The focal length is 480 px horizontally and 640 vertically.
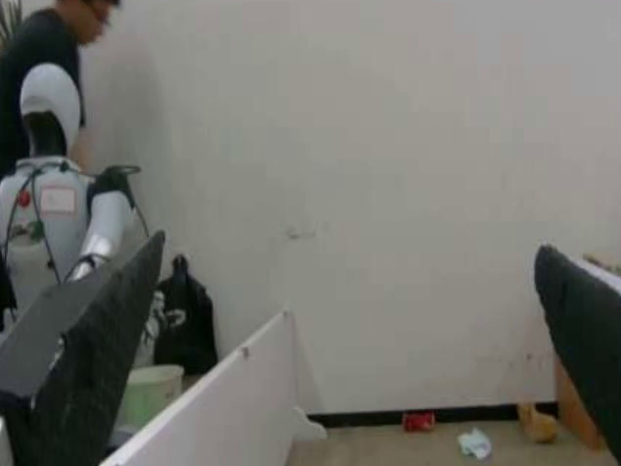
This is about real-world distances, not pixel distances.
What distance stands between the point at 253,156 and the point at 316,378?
0.737m

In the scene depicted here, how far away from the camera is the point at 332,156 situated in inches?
77.73

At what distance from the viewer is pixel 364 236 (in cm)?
196.3

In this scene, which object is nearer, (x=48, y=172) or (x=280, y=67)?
(x=48, y=172)

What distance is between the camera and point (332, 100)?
1970 millimetres

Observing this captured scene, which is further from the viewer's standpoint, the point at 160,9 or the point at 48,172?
the point at 160,9

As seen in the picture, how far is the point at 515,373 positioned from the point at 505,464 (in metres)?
0.420

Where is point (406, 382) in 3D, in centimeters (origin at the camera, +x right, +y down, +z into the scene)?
(39.0, 45.4, 193.0)

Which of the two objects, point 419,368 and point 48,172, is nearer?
point 48,172

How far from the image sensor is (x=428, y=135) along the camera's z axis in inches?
76.11

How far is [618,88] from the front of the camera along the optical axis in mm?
1851

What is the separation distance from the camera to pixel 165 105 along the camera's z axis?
2042mm

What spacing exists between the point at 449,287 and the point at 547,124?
608 mm

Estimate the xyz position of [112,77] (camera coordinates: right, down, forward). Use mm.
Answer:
(-843, -497, 2065)

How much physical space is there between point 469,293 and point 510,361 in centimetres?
25.8

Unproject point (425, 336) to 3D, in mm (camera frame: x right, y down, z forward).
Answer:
(468, 313, 1930)

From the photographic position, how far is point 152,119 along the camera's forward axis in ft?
6.729

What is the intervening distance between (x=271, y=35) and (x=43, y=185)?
1054 mm

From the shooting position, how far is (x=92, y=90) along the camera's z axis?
6.814 ft

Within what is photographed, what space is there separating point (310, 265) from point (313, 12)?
0.770 metres

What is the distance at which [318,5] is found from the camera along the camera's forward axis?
1961 mm
